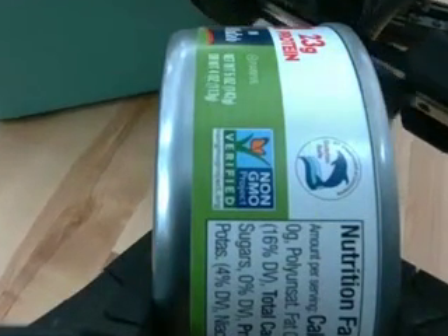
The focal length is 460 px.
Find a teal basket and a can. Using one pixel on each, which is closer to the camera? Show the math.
Teal basket: at (37, 48), depth ≈ 29.9 cm
Can: at (276, 214), depth ≈ 6.0 cm
Comparison: 6.0 < 29.9
Answer: can
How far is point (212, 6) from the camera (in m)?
0.242
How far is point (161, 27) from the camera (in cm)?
31.6
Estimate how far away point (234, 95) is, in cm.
6.7
